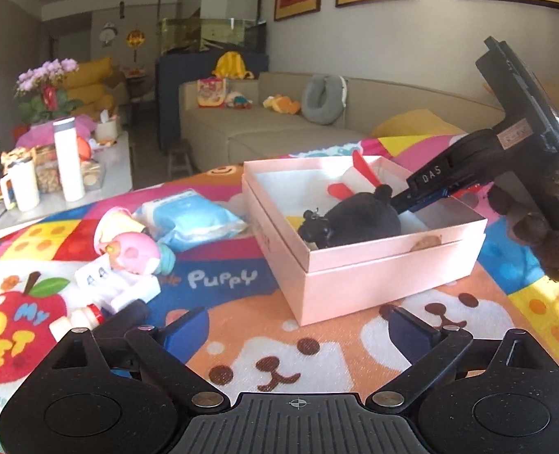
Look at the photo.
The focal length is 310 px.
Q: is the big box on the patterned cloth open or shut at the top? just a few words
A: open at the top
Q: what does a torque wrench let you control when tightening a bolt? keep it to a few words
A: how much torque is applied
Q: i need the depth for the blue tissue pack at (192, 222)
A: 269mm
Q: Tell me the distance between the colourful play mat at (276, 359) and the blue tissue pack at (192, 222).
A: 142mm
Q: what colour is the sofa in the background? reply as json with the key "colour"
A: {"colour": "beige"}
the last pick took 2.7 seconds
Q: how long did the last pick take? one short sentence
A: the last pick took 2.7 seconds.
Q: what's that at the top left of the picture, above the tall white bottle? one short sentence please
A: it's a bunch of pink and white flowers.
